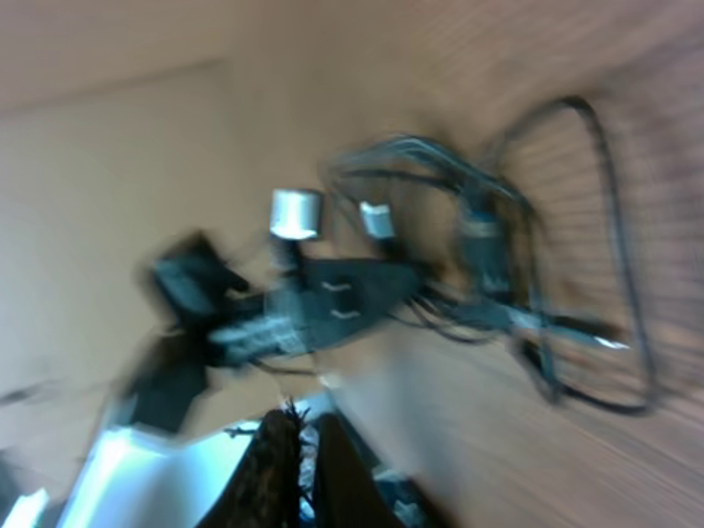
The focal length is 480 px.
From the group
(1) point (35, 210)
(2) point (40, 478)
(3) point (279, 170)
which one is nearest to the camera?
(3) point (279, 170)

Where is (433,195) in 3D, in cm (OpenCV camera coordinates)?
(5.4, -4.6, 32.3)

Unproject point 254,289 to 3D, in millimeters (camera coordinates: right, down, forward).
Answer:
(-83, 22, 398)

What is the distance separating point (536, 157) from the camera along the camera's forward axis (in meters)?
0.226

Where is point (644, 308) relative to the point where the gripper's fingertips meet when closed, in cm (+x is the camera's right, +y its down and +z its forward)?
(12.7, -1.6, 10.8)

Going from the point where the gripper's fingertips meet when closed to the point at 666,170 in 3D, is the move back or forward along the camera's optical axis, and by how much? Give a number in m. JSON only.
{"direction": "forward", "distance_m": 0.079}

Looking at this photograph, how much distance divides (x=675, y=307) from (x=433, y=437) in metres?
0.344

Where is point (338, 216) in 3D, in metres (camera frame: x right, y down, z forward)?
(-0.016, -0.052, 0.524)

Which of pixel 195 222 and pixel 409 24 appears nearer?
pixel 409 24

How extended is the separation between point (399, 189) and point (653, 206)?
7.81 inches

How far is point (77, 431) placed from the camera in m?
0.958

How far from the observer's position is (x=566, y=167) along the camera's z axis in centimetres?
21.2

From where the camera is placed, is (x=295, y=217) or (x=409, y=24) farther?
(x=295, y=217)

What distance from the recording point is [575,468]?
287mm

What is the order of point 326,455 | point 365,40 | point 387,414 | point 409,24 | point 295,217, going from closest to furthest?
point 326,455 < point 409,24 < point 365,40 < point 295,217 < point 387,414

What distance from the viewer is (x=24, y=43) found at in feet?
2.030

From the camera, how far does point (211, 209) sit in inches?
37.52

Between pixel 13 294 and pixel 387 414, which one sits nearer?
pixel 387 414

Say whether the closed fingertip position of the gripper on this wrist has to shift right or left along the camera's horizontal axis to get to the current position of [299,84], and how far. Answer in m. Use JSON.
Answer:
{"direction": "left", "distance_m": 0.046}

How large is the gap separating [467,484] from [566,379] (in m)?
0.237

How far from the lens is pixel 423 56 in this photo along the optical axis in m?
0.276

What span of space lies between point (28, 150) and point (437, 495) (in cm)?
88.9

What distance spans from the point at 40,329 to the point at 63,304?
0.069 m

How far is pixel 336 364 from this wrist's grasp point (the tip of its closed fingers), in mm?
726

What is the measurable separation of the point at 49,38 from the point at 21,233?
407mm

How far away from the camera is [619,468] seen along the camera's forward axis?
251mm

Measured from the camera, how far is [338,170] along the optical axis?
0.472 m
